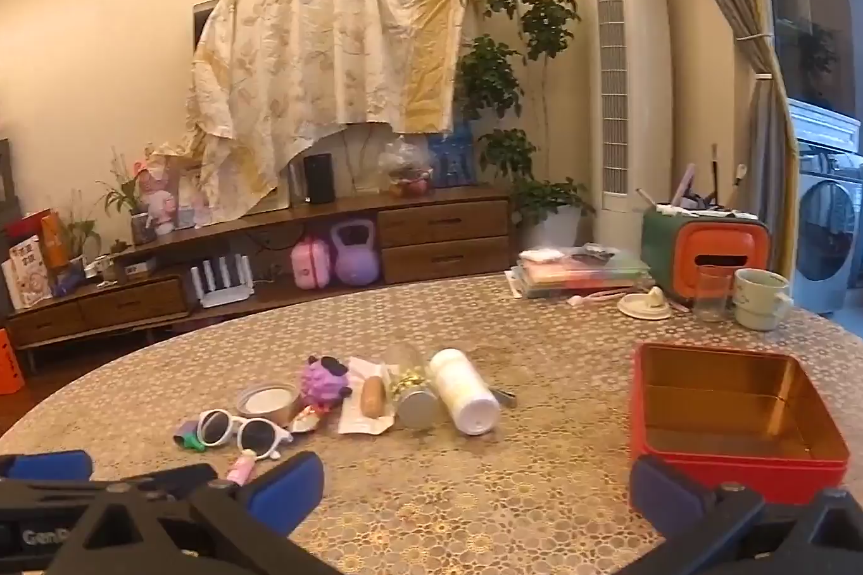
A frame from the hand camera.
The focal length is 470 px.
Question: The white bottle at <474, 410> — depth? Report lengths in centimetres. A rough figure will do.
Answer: 43 centimetres.

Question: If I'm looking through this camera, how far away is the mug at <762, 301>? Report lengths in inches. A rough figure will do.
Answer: 23 inches.

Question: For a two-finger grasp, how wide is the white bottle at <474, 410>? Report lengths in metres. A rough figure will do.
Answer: 0.04 metres.

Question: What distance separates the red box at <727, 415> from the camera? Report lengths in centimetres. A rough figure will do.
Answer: 45 centimetres.

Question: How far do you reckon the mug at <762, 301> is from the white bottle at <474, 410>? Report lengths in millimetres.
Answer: 461 millimetres.

